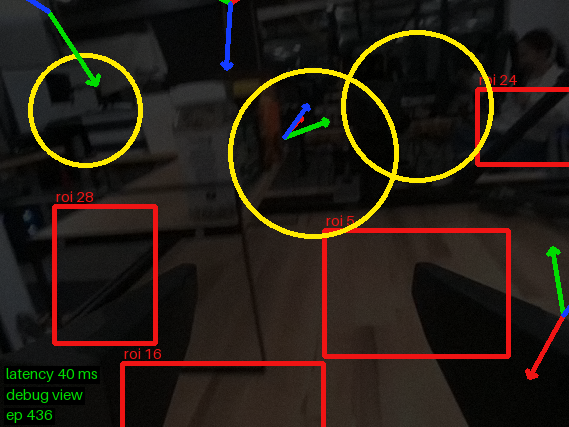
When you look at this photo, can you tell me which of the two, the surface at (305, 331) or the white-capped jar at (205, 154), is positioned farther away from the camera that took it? the surface at (305, 331)
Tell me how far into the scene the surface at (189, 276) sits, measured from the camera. 4 inches
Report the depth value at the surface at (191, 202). 13 inches
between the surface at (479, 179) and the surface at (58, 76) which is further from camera the surface at (58, 76)
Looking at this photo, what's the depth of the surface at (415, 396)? 12 inches
